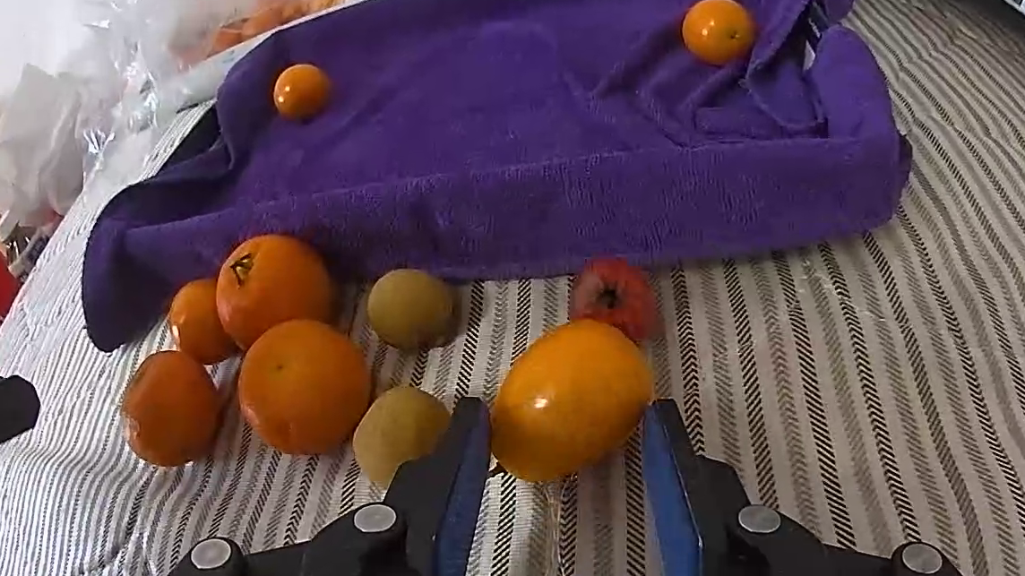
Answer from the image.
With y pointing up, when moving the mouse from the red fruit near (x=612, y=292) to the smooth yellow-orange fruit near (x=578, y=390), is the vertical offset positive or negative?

negative

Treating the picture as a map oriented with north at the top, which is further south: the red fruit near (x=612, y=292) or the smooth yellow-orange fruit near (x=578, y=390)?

the smooth yellow-orange fruit

